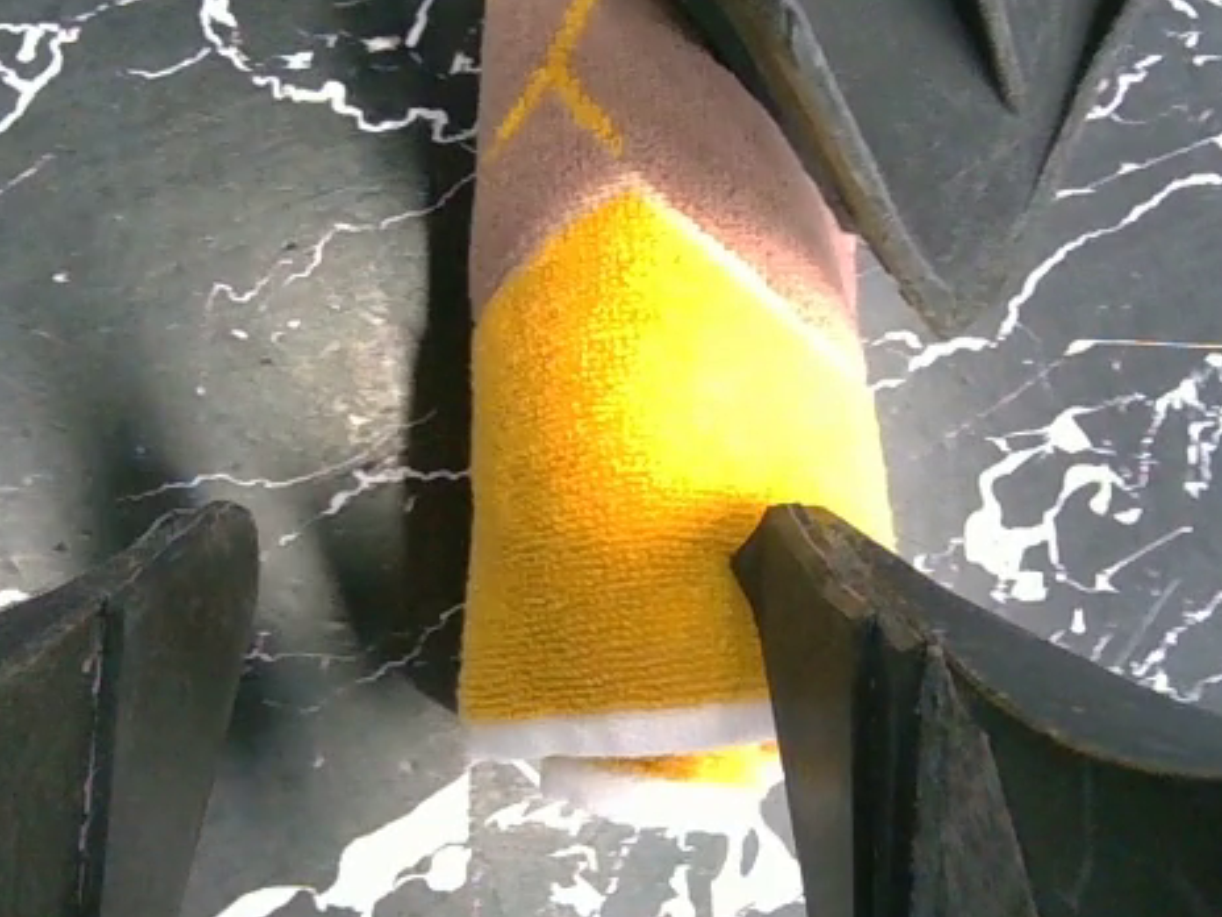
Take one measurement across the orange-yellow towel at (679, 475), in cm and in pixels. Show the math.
Real span ~ 10.8 cm
Edges: (671, 829), (690, 39)
Apparent span = sqrt((690 - 671)**2 + (829 - 39)**2) = 790 px
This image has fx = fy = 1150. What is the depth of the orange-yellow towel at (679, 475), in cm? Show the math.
Depth = focal length * real span / apparent span = 1150 * 10.8 / 790 = 15.7 cm
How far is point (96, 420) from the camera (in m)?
0.186
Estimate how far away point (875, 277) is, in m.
0.232
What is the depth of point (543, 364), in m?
0.153
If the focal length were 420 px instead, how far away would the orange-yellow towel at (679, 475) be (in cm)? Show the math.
Depth = focal length * real span / apparent span = 420 * 10.8 / 790 = 5.7 cm
